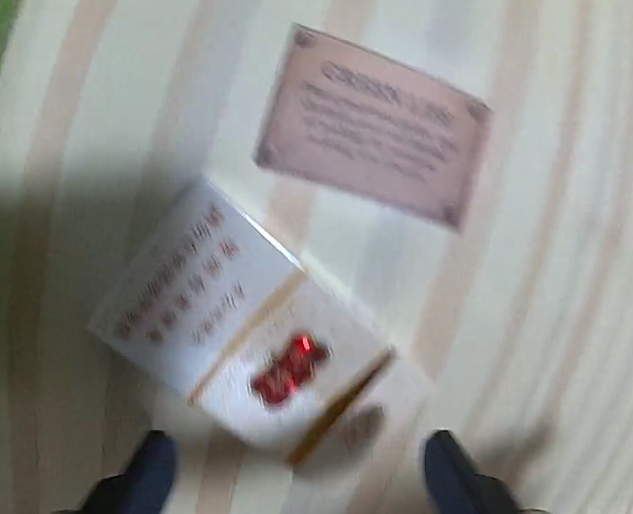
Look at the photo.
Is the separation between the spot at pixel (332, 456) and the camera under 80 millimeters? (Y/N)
N
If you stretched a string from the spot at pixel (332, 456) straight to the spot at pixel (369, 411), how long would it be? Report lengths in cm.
around 2.3 centimeters
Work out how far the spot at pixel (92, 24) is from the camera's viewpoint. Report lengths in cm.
around 10.4 centimeters
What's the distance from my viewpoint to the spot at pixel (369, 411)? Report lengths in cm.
around 14.9 centimeters
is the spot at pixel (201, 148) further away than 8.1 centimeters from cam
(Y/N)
Y
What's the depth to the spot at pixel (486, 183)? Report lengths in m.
around 0.145 meters
